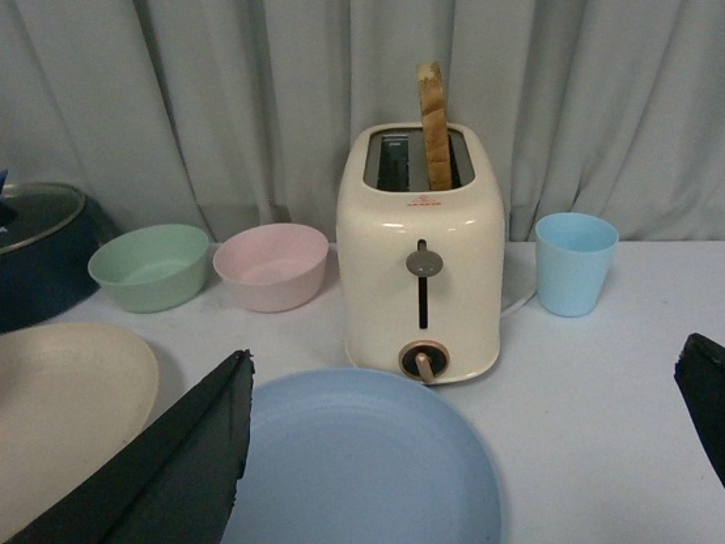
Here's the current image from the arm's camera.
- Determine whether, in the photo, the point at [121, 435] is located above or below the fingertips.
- below
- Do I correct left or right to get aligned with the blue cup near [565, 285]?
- right
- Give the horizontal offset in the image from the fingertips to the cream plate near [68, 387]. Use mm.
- left 287 mm
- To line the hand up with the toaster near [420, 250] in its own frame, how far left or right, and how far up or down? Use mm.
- right 3 mm and down 112 mm
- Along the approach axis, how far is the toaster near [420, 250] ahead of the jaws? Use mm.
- 220 mm
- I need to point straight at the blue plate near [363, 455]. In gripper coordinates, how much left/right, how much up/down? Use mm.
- left 37 mm and down 252 mm
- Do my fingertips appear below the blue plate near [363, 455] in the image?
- no
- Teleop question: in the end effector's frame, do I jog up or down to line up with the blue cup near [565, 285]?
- down
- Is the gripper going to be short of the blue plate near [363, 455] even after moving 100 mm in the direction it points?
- yes
